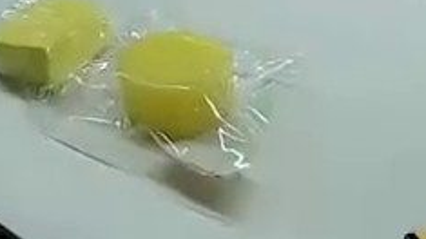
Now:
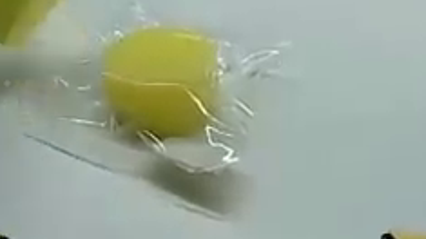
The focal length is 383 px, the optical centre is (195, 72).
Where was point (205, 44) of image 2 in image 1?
[221, 49]
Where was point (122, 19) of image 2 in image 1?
[138, 20]
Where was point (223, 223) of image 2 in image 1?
[232, 228]
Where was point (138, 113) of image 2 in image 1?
[152, 114]
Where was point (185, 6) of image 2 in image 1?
[202, 11]
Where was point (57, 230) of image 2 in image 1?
[65, 227]
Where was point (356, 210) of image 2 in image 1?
[364, 221]
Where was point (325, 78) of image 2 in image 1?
[338, 89]
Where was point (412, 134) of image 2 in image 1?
[422, 149]
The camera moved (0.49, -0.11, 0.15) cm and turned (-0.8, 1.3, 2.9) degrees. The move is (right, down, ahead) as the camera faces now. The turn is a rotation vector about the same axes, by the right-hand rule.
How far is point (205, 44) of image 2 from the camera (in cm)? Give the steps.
In image 1: (221, 49)
Lens distortion: small
Corrected for the turn = (221, 49) rotated by (0.8, -1.3, -2.9) degrees = (211, 43)
Disparity in x = 211 - 205 = 6 px, too small to triangulate
Estimated depth ~ 24.5 cm
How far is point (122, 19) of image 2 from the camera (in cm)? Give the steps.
In image 1: (138, 20)
Lens distortion: small
Corrected for the turn = (138, 20) rotated by (0.8, -1.3, -2.9) degrees = (126, 18)
Disparity in x = 126 - 122 = 4 px, too small to triangulate
Estimated depth ~ 36.8 cm
